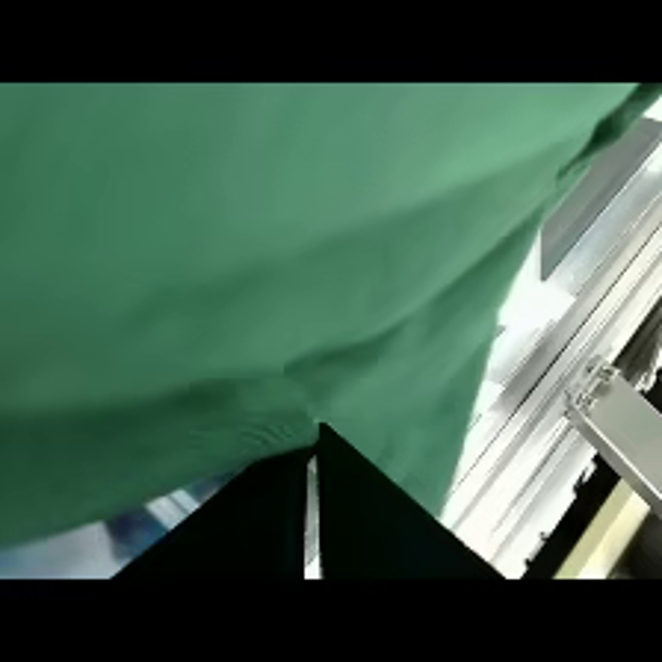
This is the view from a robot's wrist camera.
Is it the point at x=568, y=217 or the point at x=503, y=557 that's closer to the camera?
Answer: The point at x=568, y=217.
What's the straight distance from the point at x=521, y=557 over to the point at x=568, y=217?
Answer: Roughly 10.2 inches.
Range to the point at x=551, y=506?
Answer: Roughly 18.5 inches.
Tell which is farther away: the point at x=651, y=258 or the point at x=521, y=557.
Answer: The point at x=521, y=557.
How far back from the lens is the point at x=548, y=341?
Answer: Roughly 14.1 inches.
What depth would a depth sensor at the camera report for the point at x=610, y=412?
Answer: Roughly 14.2 inches.
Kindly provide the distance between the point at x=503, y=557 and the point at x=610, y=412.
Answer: Roughly 5.7 inches.
